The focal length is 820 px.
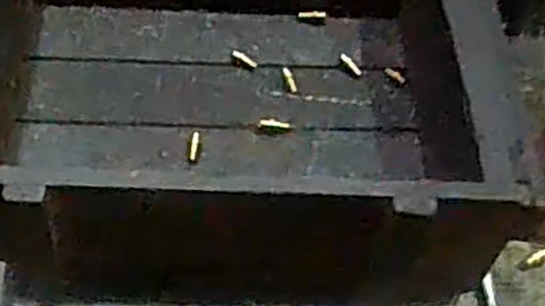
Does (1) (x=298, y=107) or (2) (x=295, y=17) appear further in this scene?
(2) (x=295, y=17)

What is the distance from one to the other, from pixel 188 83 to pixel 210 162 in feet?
0.281

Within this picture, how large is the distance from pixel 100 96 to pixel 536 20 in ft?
1.426

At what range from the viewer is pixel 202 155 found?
0.673 m

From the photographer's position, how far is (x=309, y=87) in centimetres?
71.9

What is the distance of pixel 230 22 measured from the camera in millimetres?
776

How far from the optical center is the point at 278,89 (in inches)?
28.17

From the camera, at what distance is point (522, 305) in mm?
666

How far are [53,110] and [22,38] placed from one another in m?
0.073

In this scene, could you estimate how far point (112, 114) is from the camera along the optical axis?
2.268 feet

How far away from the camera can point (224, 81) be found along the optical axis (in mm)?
719

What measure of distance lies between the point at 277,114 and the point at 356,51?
10.6 cm

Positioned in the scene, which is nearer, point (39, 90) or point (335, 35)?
point (39, 90)

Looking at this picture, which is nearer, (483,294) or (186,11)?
(483,294)

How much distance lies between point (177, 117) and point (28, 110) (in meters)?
0.127

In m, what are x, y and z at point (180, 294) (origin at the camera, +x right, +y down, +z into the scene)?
(-0.072, 0.111, 0.634)

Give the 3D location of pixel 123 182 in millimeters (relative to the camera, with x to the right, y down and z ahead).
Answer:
(-98, 19, 528)

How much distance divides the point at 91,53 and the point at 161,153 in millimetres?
126

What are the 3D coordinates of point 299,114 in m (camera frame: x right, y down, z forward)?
(0.022, -0.033, 0.700)

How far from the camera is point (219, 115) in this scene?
0.697 meters

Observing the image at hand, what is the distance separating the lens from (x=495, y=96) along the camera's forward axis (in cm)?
58.2
